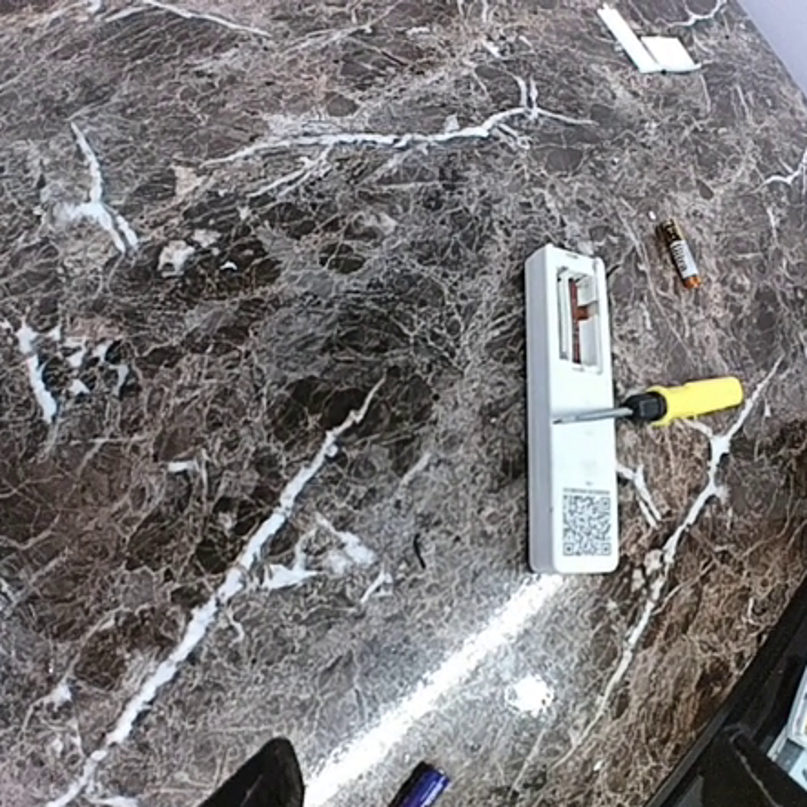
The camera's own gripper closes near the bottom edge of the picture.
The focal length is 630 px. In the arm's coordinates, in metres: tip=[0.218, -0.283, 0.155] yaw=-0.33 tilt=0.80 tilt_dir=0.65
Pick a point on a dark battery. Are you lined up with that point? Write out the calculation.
Dark battery: pixel (680, 252)
Where the gripper would land if lowered straight down: (309, 663)
Offset right in the picture: about 0.201 m
Offset up in the picture: about 0.213 m
Picture right, in the arm's axes = (cos(yaw), sin(yaw)) = (cos(-0.33), sin(-0.33)) = (0.946, -0.324)
Picture up, in the arm's axes = (-sin(yaw), cos(yaw)) = (0.324, 0.946)
Move = offset right * picture right + offset up * picture up = 0.201 * (0.946, -0.324) + 0.213 * (0.324, 0.946) = (0.259, 0.136) m
Goal = tip + move = (0.218, -0.283) + (0.259, 0.136) = (0.477, -0.147) m
Distance to move = sqrt(0.259^2 + 0.136^2) = 0.293 m
Lined up (within 0.02 m)? 0.293 >= 0.02, so no
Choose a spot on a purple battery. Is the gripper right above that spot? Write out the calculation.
Purple battery: pixel (407, 806)
Where the gripper would land if lowered straight down: (309, 663)
Offset right in the picture: about 0.035 m
Offset up in the picture: about -0.060 m
Picture right, in the arm's axes = (cos(yaw), sin(yaw)) = (cos(-0.33), sin(-0.33)) = (0.946, -0.324)
Picture up, in the arm's axes = (-sin(yaw), cos(yaw)) = (0.324, 0.946)
Move = offset right * picture right + offset up * picture up = 0.035 * (0.946, -0.324) + (-0.060) * (0.324, 0.946) = (0.014, -0.068) m
Goal = tip + move = (0.218, -0.283) + (0.014, -0.068) = (0.232, -0.351) m
Distance to move = sqrt(0.014^2 + (-0.068)^2) = 0.069 m
Lined up (within 0.02 m)? 0.069 >= 0.02, so no
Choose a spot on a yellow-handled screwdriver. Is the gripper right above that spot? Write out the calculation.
Yellow-handled screwdriver: pixel (689, 399)
Where the gripper would land if lowered straight down: (309, 663)
Offset right in the picture: about 0.177 m
Offset up in the picture: about 0.116 m
Picture right, in the arm's axes = (cos(yaw), sin(yaw)) = (cos(-0.33), sin(-0.33)) = (0.946, -0.324)
Picture up, in the arm's axes = (-sin(yaw), cos(yaw)) = (0.324, 0.946)
Move = offset right * picture right + offset up * picture up = 0.177 * (0.946, -0.324) + 0.116 * (0.324, 0.946) = (0.205, 0.052) m
Goal = tip + move = (0.218, -0.283) + (0.205, 0.052) = (0.423, -0.231) m
Distance to move = sqrt(0.205^2 + 0.052^2) = 0.211 m
Lined up (within 0.02 m)? 0.211 >= 0.02, so no
